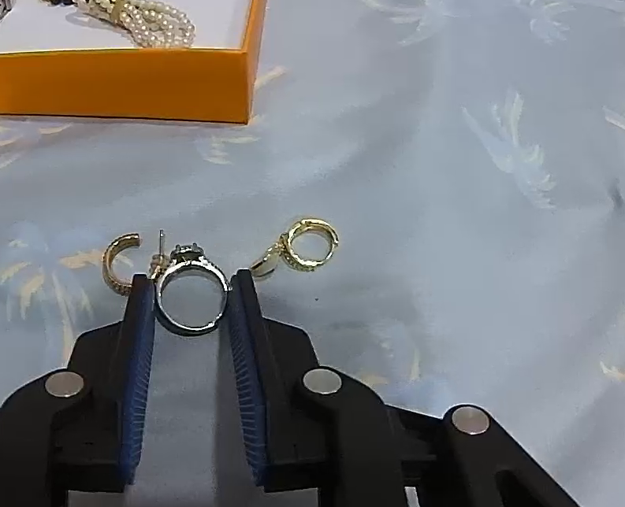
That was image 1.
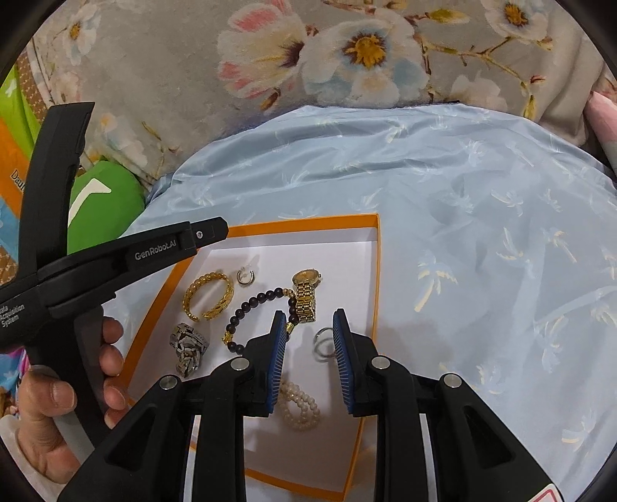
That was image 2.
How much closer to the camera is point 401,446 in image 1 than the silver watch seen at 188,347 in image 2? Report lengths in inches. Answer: 3.6 inches
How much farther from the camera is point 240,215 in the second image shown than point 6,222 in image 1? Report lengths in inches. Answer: 7.6 inches
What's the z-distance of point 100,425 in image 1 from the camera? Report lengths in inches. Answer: about 2.8 inches
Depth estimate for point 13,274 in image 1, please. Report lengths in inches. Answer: about 4.9 inches
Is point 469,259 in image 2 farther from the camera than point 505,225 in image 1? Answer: yep
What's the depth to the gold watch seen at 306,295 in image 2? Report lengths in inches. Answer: about 7.2 inches
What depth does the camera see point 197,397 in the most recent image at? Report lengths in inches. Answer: about 2.5 inches
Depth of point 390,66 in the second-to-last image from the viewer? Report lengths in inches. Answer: about 7.0 inches
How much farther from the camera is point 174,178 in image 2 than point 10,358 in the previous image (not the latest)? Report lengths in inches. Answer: 13.9 inches
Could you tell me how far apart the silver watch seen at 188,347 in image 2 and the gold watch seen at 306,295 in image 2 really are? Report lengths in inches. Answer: about 4.2 inches
